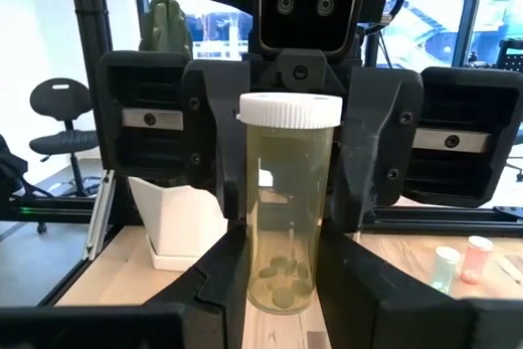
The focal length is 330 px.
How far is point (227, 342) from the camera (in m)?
0.065
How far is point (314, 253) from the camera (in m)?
0.093
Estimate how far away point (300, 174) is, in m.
0.085
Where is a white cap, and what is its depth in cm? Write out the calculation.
Pixel: (297, 111)
Endpoints: (240, 110), (341, 110)
Size in pixels = 341 - 240 = 101 px
True size: about 2.6 cm
Depth = focal length * true size / size in pixels = 330 * 2.6 / 101 = 8.5 cm
